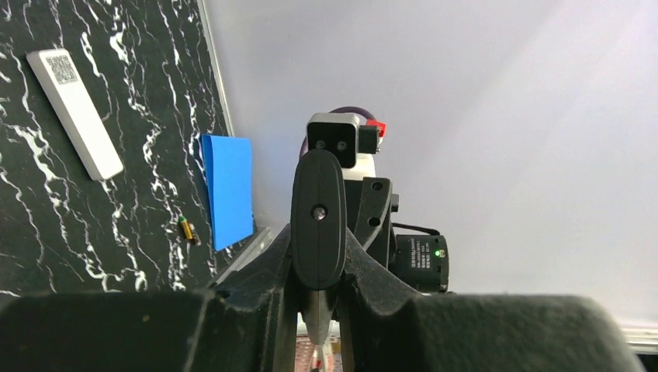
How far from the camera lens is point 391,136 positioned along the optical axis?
2.368ft

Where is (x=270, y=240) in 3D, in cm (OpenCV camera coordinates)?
(-14.0, 13.6, 89.1)

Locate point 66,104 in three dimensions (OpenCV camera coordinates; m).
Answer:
(-0.284, -0.094, 0.366)

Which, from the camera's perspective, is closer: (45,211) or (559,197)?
(45,211)

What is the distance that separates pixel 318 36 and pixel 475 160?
1.361 ft

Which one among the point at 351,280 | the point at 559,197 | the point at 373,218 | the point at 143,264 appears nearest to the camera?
the point at 351,280

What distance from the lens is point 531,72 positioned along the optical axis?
0.615 m

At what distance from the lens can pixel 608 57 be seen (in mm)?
577

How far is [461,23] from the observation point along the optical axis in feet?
2.034

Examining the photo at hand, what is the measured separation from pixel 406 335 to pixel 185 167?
613mm

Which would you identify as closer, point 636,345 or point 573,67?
point 573,67

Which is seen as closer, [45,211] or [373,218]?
[373,218]

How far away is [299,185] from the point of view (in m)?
0.090

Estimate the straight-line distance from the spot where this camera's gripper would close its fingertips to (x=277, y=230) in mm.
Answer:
743

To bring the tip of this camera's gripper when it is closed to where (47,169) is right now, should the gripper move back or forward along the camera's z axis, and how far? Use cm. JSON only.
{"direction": "forward", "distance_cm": 21.3}

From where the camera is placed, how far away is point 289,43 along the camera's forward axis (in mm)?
713

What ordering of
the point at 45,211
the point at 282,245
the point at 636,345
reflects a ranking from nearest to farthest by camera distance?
the point at 282,245, the point at 45,211, the point at 636,345

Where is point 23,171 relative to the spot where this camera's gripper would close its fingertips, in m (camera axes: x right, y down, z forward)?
(-0.305, -0.036, 0.190)

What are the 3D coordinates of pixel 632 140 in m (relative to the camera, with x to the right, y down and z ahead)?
(0.570, -0.090, 0.612)

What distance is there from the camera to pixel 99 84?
0.432 metres

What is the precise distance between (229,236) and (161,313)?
27.55 inches

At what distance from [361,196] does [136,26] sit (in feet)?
1.550

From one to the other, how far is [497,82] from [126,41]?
637 millimetres

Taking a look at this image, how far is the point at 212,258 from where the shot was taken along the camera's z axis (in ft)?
2.121

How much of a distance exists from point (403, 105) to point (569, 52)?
11.77 inches

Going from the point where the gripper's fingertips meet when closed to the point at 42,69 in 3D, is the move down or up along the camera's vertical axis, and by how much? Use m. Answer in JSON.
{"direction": "up", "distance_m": 0.144}

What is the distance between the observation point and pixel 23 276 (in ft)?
1.092
